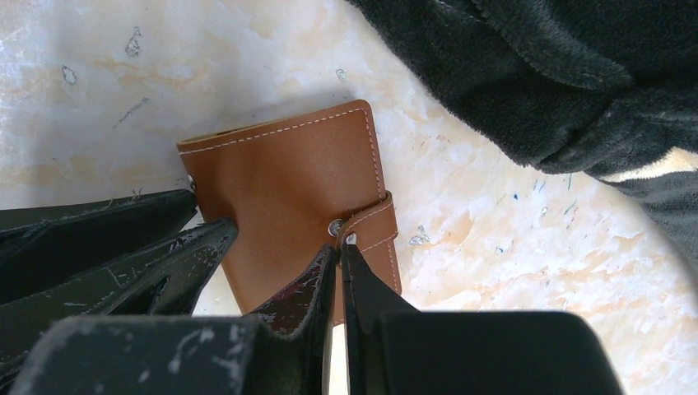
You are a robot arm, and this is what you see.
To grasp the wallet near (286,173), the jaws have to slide left.
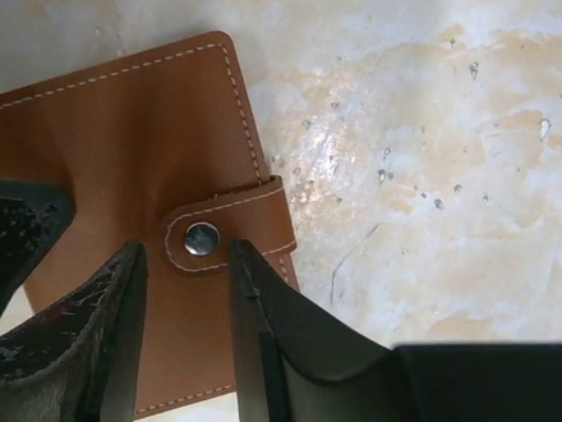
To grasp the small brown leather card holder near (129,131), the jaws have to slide left.
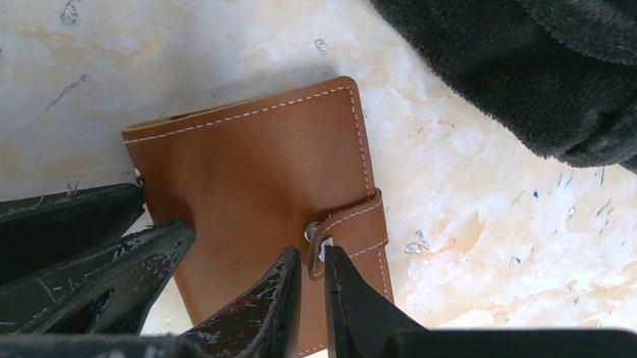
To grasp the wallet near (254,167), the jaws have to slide left.
